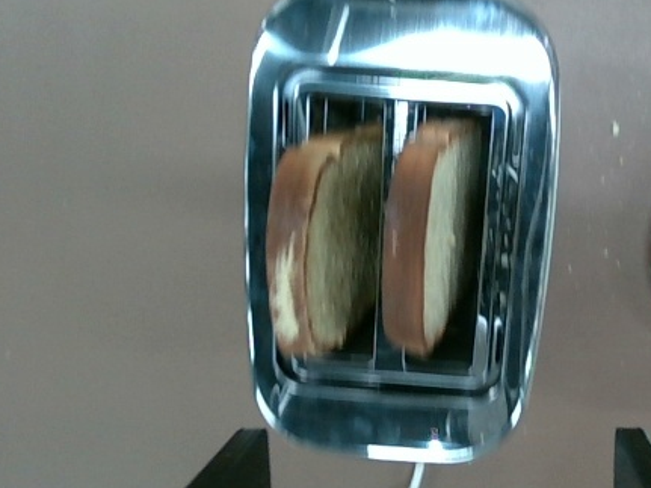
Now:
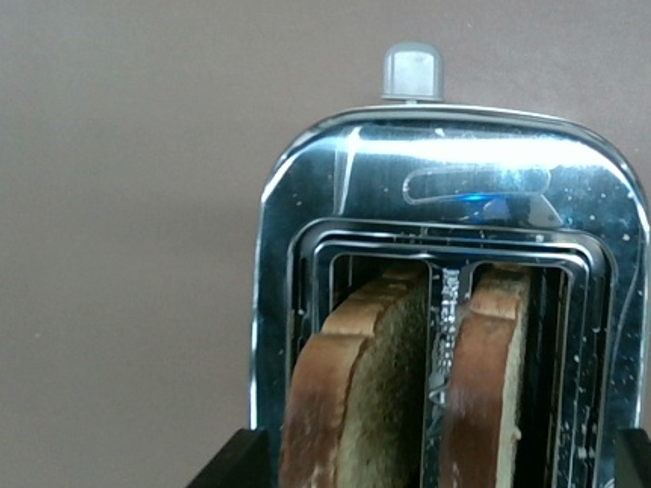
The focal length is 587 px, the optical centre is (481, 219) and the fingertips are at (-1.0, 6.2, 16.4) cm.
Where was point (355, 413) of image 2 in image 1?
[323, 203]
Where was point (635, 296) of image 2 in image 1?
[543, 129]
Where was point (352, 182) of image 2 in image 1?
[323, 33]
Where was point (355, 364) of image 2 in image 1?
[324, 167]
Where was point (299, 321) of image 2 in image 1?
[283, 145]
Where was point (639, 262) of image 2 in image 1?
[547, 101]
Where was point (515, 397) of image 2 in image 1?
[450, 209]
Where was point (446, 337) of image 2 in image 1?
[395, 158]
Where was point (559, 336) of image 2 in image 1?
[487, 171]
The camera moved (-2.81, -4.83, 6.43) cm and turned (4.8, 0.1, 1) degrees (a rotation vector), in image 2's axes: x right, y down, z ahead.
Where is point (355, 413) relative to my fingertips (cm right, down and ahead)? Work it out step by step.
In image 1: (323, 203)
Lens distortion: small
With the camera's turn undone = (323, 203) rotated by (-4.8, -0.1, -1) degrees = (322, 255)
Disparity in y = 255 − 413 = -158 px
Pixels from centre = 255 − 219 = 36 px
Depth = (focal length × move down − pixels from centre × move ahead) / disparity = (587 × (-4.83) − 36 × 6.43) / (-158) = (-2835.21 − 231.48) / (-158) = -3066.69 / (-158) = 19.4 cm
Right of the camera = (x − centre x) × depth / focal length = (355 − 481) × 19.4 / 587 = -4.2 cm
Down from the camera = (y − centre y) × depth / focal length = (413 − 219) × 19.4 / 587 = 6.4 cm
Offset = (right, down, depth) − fingertips = (-4.2, 6.4, 19.4) − (-1.0, 6.2, 16.4) = (-3.2, 0.2, 3.0) cm
Between the fingers? no
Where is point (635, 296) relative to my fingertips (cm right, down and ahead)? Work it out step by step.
In image 1: (543, 129)
Lens distortion: small
With the camera's turn undone = (543, 129) rotated by (-4.8, -0.1, -1) degrees = (540, 178)
Disparity in y = 178 − 296 = -118 px
Pixels from centre = 178 − 219 = -41 px
Depth = (focal length × move down − pixels from centre × move ahead) / disparity = (587 × (-4.83) − (-41) × 6.43) / (-118) = (-2835.21 − (-263.63)) / (-118) = -2571.58 / (-118) = 21.8 cm
Right of the camera = (x − centre x) × depth / focal length = (635 − 481) × 21.8 / 587 = 5.7 cm
Down from the camera = (y − centre y) × depth / focal length = (296 − 219) × 21.8 / 587 = 2.9 cm
Offset = (right, down, depth) − fingertips = (5.7, 2.9, 21.8) − (-1.0, 6.2, 16.4) = (6.7, -3.3, 5.4) cm
Between the fingers? no
